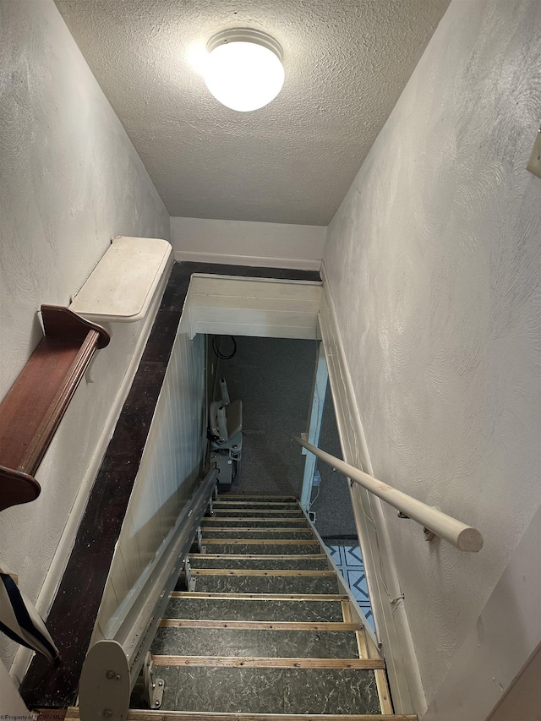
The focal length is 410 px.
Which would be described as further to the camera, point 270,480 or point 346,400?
point 270,480

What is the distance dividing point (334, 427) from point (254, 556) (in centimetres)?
285

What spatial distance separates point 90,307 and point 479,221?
3.79 feet

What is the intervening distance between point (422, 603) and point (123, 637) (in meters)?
0.81

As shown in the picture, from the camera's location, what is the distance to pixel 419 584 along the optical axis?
3.56 ft

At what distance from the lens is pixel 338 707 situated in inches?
48.1

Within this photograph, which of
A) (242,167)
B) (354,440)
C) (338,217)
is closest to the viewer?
(354,440)

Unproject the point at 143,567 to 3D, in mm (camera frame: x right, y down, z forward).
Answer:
(-595, 968, 1913)

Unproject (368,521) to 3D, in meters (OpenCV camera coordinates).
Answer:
(0.38, 0.62, 1.56)

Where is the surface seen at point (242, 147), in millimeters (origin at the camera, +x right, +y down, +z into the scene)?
(-137, -1029, 1976)

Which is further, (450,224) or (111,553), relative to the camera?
(111,553)

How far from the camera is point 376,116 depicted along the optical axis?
65.1 inches

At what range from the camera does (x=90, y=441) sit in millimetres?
1587

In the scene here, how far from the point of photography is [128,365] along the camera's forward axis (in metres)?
2.06

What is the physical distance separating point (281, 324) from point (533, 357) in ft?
8.89

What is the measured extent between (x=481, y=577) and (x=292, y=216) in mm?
2694

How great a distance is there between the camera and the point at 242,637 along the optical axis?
59.4 inches

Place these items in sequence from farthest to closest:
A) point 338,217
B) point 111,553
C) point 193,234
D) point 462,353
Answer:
point 193,234, point 338,217, point 111,553, point 462,353

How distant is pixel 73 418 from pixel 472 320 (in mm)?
1252

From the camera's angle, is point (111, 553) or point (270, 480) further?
point (270, 480)

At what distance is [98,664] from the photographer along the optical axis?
86 centimetres

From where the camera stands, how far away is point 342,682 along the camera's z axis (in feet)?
4.16

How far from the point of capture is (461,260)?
0.97m
